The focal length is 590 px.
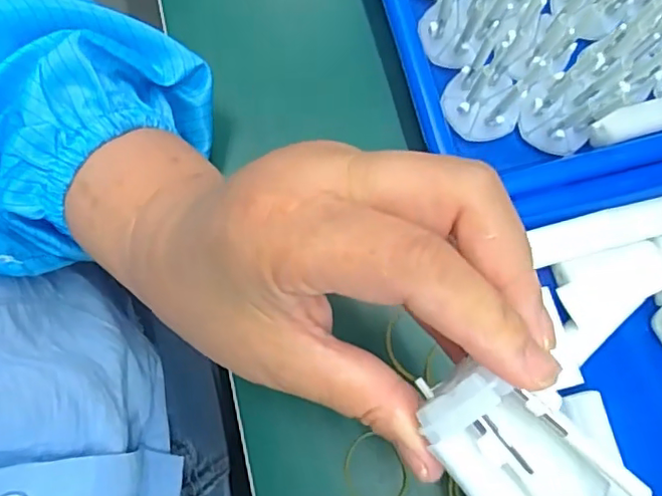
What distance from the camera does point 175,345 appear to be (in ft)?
1.104

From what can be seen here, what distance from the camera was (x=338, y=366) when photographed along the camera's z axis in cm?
17.0

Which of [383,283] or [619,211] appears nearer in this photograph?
[383,283]

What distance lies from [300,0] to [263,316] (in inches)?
9.25

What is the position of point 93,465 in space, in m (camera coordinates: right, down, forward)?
(-0.086, 0.079, 0.212)

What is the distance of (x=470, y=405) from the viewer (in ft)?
0.498

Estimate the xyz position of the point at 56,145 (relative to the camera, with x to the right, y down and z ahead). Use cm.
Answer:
(-10.4, -3.9, 22.1)

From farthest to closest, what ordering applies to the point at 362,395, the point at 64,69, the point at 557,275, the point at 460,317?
1. the point at 557,275
2. the point at 64,69
3. the point at 362,395
4. the point at 460,317

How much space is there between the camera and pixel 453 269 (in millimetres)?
141

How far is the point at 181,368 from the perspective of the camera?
0.338 m

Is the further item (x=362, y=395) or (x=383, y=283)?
(x=362, y=395)

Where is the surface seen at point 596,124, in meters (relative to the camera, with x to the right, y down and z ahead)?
(0.127, -0.060, 0.290)

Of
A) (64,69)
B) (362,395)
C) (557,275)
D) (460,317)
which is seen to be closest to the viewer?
(460,317)

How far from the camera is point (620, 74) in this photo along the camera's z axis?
29.6 centimetres

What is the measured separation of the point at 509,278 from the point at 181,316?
0.103 m

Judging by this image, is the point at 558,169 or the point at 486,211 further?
the point at 558,169

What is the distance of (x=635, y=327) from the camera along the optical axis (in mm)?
291

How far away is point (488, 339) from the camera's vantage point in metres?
0.141

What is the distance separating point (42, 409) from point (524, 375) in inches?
5.93

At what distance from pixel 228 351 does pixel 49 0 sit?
16.6 centimetres

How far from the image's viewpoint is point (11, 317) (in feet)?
0.712

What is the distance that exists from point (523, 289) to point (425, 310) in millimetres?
30

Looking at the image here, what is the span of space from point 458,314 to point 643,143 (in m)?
0.202
